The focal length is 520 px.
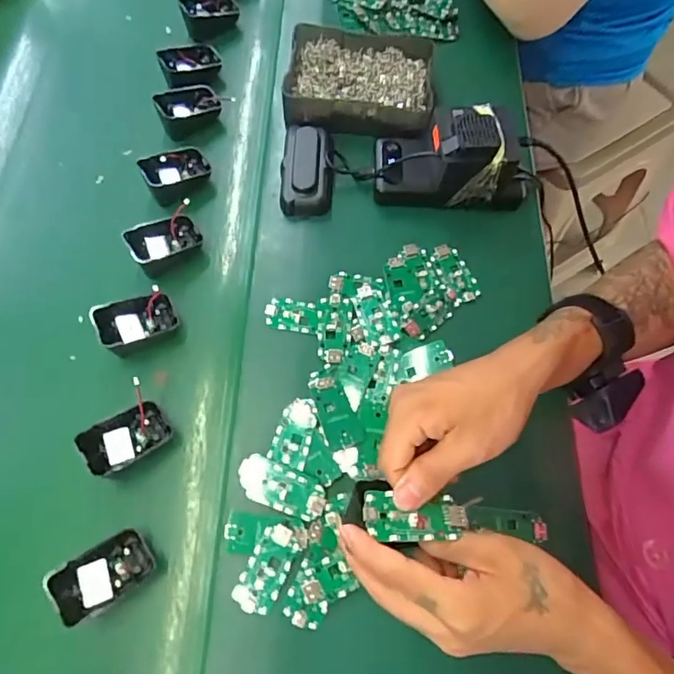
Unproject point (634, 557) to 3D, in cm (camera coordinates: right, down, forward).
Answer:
(25.0, 18.5, 43.6)

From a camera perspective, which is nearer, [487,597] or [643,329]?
[487,597]

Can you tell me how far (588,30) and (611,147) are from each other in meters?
0.277

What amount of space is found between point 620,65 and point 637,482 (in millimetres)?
597

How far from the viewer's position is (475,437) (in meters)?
0.316

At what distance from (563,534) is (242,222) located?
0.557 meters

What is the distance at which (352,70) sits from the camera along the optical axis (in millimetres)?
599

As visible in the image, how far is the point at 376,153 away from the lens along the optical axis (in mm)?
543

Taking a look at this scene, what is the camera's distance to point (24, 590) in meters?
0.893

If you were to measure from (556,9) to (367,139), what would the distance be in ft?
0.882

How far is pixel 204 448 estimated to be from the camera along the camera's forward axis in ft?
1.460

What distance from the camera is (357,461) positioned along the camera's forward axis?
43.3 centimetres

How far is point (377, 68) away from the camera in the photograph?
0.592 metres

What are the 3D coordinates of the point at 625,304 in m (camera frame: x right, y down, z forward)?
(0.217, -0.025, 0.392)

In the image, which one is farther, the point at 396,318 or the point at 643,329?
the point at 396,318

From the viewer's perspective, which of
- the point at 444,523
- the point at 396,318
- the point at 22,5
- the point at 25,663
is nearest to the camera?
the point at 444,523

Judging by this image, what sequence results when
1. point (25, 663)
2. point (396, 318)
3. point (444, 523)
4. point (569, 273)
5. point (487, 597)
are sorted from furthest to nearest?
point (569, 273) > point (25, 663) > point (396, 318) > point (444, 523) > point (487, 597)

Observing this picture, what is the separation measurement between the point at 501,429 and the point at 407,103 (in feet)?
1.319

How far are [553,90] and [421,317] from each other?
461 mm

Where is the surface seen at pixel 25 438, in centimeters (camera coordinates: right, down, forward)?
(-54.2, 17.7, 90.4)

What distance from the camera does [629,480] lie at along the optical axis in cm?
44.6

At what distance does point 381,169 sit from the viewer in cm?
52.7

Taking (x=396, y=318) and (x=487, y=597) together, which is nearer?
(x=487, y=597)
